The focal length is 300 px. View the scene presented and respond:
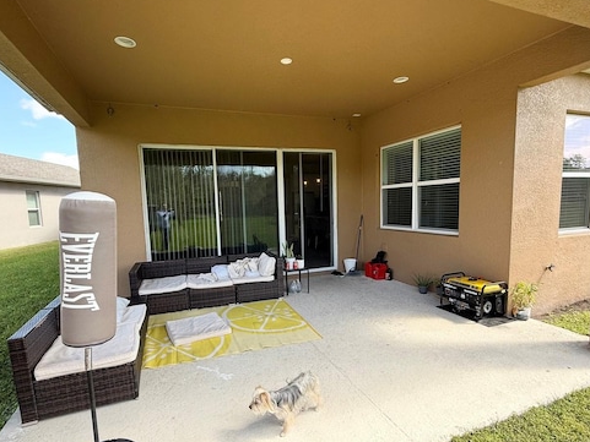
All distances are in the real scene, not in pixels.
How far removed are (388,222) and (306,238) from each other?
1.66 m

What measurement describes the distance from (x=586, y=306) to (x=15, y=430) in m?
6.28

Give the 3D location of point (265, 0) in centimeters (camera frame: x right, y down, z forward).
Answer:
(-25, -177, 253)

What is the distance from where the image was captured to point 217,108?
17.3ft

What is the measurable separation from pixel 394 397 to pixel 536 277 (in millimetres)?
2878

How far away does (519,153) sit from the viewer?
373 centimetres

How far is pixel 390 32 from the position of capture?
122 inches

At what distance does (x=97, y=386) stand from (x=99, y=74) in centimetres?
355

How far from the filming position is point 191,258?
5039mm

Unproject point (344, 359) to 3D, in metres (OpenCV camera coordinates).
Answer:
(0.46, 1.34, 2.85)

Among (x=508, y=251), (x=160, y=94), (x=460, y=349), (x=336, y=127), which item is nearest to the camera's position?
(x=460, y=349)

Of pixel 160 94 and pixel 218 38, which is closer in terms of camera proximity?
pixel 218 38

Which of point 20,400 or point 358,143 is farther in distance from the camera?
point 358,143

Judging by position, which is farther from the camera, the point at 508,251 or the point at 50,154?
the point at 50,154

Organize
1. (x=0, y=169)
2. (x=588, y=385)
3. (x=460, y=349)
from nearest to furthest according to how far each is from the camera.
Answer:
(x=588, y=385), (x=460, y=349), (x=0, y=169)

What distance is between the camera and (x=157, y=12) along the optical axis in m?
2.60

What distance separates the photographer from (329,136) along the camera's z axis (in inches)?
246

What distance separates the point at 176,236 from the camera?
208 inches

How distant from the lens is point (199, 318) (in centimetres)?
365

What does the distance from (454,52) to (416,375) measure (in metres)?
3.49

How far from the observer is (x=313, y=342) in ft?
10.5

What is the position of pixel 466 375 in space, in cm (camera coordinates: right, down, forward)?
(145, 132, 257)

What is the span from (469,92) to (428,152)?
1.06 metres
